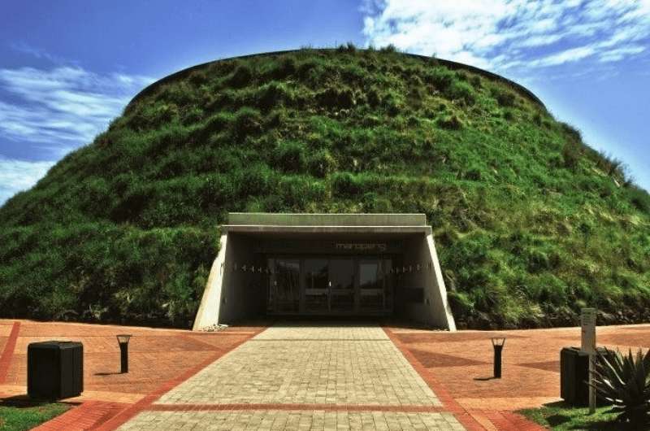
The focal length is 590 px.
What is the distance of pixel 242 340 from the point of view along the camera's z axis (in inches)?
639

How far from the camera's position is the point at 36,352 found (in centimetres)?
820

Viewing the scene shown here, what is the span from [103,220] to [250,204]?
7174mm

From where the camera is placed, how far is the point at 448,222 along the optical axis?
1001 inches

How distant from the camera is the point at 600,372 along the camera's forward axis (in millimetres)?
7730

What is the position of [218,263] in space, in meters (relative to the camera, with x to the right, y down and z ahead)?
(-3.87, 1.72, 21.23)

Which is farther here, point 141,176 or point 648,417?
point 141,176

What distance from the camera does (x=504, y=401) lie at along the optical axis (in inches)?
334

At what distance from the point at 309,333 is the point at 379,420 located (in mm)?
11641

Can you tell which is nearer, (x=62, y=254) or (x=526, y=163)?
(x=62, y=254)

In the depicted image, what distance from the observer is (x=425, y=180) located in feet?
92.8

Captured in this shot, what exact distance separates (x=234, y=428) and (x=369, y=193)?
2122cm

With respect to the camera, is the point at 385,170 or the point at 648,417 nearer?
the point at 648,417

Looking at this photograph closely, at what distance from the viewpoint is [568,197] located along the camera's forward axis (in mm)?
30984

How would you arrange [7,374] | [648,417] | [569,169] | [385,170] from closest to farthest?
[648,417]
[7,374]
[385,170]
[569,169]

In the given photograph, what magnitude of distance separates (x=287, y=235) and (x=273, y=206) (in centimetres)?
252

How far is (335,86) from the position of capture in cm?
3625

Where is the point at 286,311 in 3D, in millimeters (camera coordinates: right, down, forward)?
(-1825, 4552, 27688)

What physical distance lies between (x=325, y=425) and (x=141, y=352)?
785 cm

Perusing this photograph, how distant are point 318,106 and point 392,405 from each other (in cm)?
2849

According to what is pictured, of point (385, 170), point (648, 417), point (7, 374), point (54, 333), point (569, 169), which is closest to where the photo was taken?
point (648, 417)

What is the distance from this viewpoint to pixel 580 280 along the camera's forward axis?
74.7ft

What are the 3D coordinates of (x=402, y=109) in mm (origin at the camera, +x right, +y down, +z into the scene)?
(4679, -6393, 35312)
